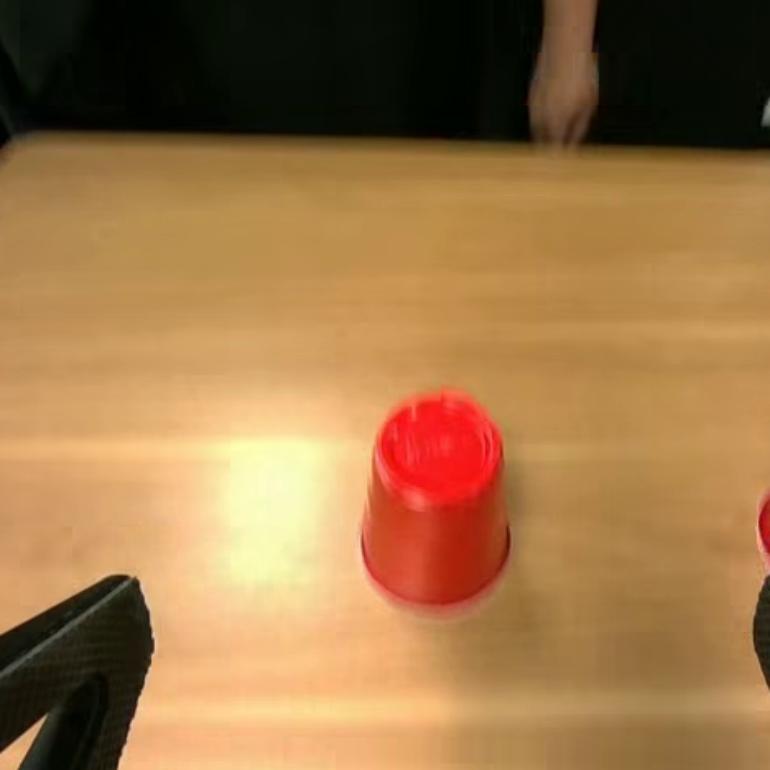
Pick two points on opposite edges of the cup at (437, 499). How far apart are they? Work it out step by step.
Actual size ≈ 6.8 cm
Endpoints: (369, 499), (502, 499)
Size in pixels = 502 − 369 = 133 px
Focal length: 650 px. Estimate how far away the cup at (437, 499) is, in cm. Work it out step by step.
Distance from the camera = focal length × actual size ÷ size in pixels = 650 × 6.8 ÷ 133 = 33.2 cm
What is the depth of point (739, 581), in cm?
39.6
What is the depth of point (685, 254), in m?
0.565
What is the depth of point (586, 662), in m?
0.365
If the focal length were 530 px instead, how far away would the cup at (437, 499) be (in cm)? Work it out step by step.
Distance from the camera = focal length × actual size ÷ size in pixels = 530 × 6.8 ÷ 133 = 27.1 cm
